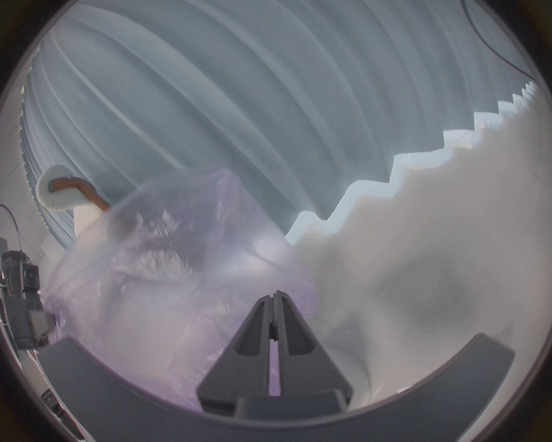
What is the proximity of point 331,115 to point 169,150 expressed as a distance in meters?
0.374

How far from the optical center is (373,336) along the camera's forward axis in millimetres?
196

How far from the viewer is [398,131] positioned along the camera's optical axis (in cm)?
27.6

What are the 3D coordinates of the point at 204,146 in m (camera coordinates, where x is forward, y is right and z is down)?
(0.319, -0.177, -0.181)

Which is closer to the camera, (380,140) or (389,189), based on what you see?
(380,140)

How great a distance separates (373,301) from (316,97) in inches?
16.61

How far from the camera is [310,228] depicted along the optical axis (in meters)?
0.488

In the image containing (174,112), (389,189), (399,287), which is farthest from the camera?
(389,189)

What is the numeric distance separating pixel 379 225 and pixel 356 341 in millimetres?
263

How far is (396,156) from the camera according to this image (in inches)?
12.80

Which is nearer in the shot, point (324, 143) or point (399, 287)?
point (399, 287)

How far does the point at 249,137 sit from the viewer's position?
0.287 meters

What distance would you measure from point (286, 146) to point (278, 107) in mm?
84

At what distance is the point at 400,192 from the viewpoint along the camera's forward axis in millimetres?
328

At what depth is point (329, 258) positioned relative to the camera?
37.3 centimetres

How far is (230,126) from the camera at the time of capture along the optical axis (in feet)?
0.930

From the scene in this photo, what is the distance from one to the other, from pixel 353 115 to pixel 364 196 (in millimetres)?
235

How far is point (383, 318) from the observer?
8.10 inches

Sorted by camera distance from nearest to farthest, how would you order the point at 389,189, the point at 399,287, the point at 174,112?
the point at 399,287
the point at 174,112
the point at 389,189

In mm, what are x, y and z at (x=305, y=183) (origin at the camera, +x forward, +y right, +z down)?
(355, 69, -91)

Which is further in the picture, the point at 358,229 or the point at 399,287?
the point at 358,229

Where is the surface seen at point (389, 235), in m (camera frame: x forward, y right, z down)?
(0.291, 0.257, 0.032)

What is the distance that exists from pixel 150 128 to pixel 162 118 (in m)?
0.035
